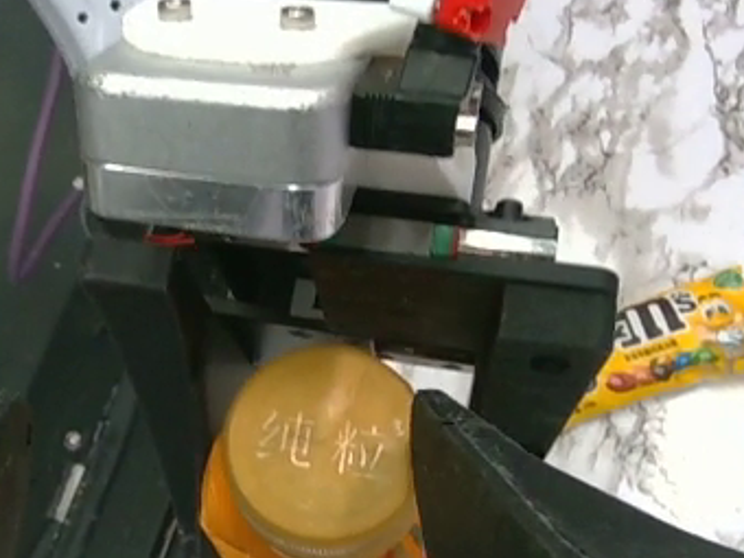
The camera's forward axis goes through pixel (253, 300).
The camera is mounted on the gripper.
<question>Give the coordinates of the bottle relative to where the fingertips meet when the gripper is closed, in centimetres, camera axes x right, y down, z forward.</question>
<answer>(1.6, 1.9, 0.4)</answer>
